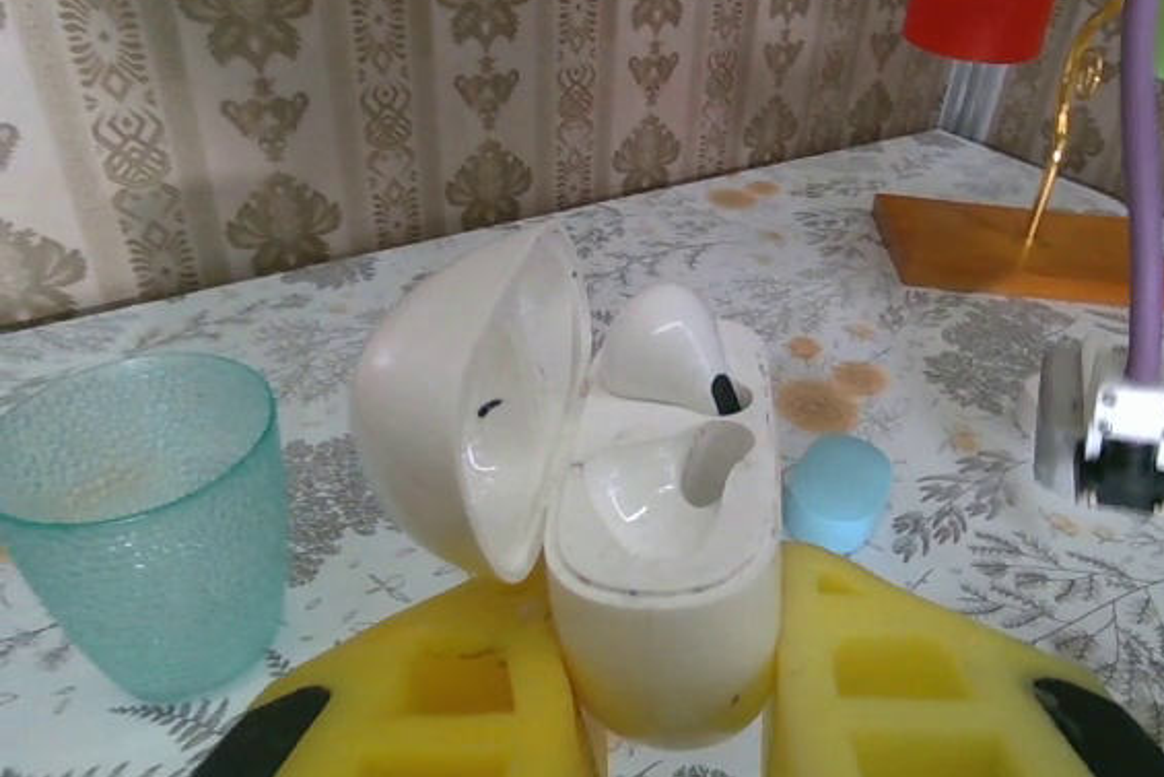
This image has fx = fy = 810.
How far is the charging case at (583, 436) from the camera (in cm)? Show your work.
Physical span: about 4.5 cm
Edge pixels: (426, 280), (777, 628)
Span in the image = sqrt((777 - 426)^2 + (628 - 280)^2) = 494 px
Distance from the camera = focal length * physical span / span in the image = 810 * 4.5 / 494 = 7.4 cm
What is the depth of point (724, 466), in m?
0.078
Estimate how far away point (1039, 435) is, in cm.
22.0
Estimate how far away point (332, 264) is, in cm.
51.4
